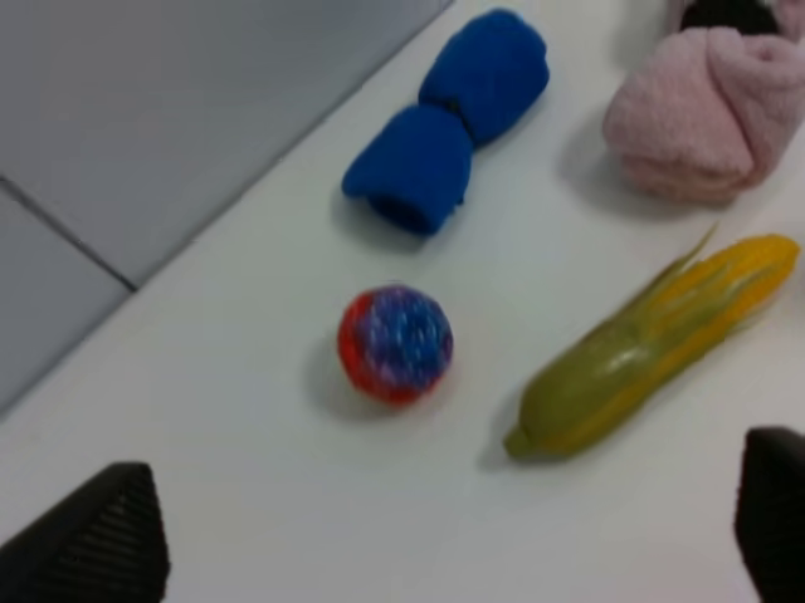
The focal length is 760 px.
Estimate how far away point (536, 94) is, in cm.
51.7
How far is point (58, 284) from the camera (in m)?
0.490
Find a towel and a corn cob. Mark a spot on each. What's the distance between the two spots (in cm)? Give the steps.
Towel: at (699, 124), depth ≈ 42.5 cm
Corn cob: at (580, 398), depth ≈ 39.7 cm
Offset in the image plane ≈ 16.4 cm
Depth offset = 42.5 − 39.7 = 2.8 cm
Straight-line distance = √(offset in the image plane² + depth offset²) = √(16.4² + 2.8²) = 16.6 cm
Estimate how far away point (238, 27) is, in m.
0.467
